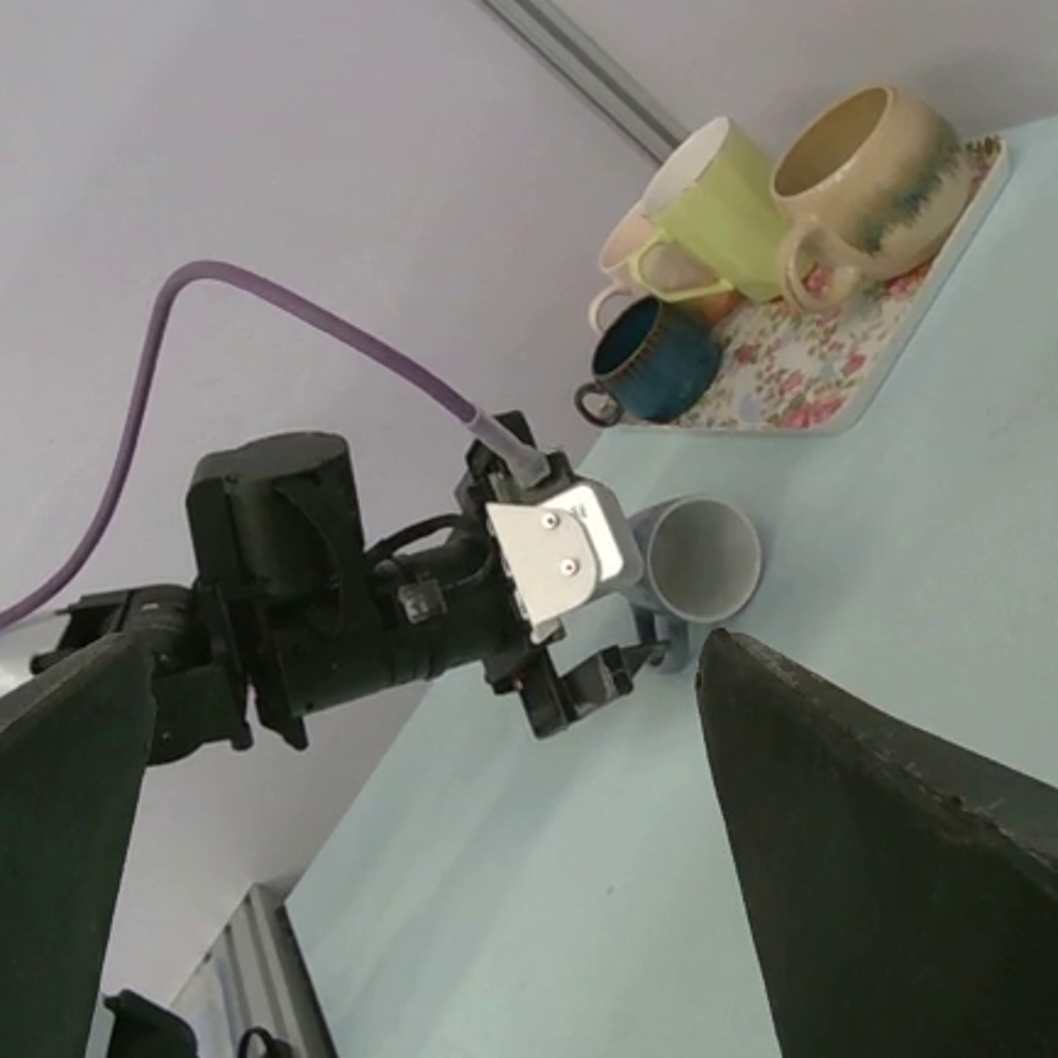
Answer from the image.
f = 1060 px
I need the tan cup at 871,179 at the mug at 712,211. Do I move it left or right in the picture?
left
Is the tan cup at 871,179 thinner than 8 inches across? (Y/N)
Y
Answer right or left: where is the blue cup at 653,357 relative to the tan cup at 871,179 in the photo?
left
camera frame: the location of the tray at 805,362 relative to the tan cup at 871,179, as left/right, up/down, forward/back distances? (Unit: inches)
left 0.2 inches; down 3.4 inches; forward 3.6 inches
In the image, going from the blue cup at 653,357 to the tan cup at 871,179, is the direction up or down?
up
